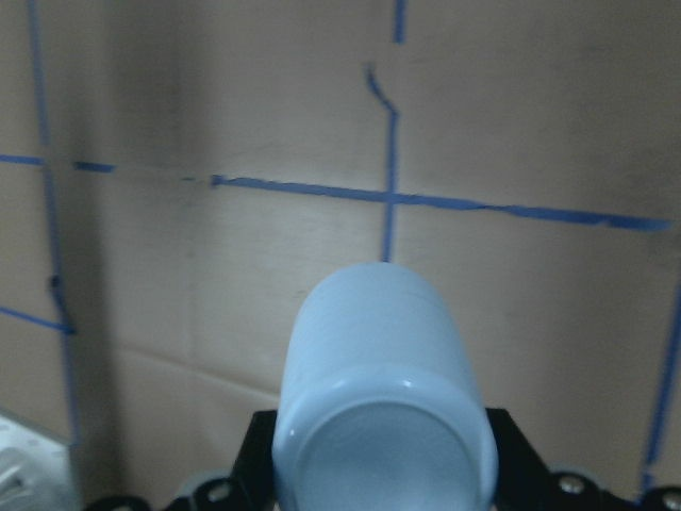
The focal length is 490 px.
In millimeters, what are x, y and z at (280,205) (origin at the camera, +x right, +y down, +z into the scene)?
(-69, -48, 510)

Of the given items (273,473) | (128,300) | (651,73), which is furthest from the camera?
(128,300)

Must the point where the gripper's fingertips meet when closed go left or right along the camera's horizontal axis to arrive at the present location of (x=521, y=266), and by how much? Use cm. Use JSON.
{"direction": "right", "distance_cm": 13.8}

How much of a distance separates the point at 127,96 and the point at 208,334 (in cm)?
29.5

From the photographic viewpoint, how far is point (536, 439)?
44.0cm

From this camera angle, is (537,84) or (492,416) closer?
(492,416)

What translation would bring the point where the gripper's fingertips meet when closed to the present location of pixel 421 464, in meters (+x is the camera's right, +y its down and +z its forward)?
(0.008, -0.007, -0.038)

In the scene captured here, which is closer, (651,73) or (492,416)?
(492,416)

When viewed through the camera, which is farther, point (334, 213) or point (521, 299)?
point (334, 213)

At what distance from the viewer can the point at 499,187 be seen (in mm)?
414

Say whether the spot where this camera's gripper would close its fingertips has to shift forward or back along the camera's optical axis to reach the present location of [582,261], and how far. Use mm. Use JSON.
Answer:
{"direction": "forward", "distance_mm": 237}

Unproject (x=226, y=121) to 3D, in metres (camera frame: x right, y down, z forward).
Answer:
(-0.127, -0.138, 0.519)

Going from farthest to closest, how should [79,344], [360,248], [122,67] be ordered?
[79,344] > [122,67] > [360,248]

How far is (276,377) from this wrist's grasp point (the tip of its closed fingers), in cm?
41.4

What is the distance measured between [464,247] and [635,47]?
196 millimetres

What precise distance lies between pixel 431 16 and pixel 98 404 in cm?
67.0

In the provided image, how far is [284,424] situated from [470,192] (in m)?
0.338

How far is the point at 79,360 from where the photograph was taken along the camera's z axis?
0.709 meters

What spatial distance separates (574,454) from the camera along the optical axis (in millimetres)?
428

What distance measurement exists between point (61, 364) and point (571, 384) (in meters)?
0.694

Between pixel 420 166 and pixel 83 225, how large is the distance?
18.27 inches

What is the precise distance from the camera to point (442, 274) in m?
0.449

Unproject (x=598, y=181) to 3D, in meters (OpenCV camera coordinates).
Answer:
(0.195, -0.055, 0.381)

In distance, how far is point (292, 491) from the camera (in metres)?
0.124

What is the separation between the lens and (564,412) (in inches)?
16.73

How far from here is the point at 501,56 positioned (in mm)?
394

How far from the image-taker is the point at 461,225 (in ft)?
1.423
